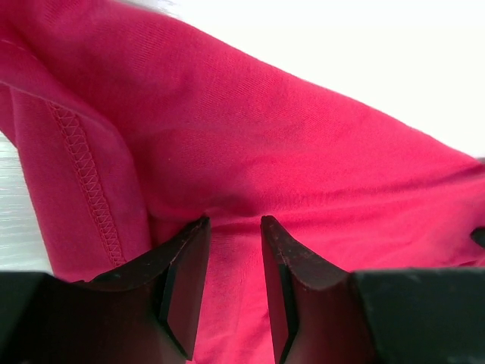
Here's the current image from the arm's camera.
remaining gripper advance to the crimson cloth at (303, 152): 2cm.
the crimson cloth at (303, 152) sideways correction: 3cm to the right.
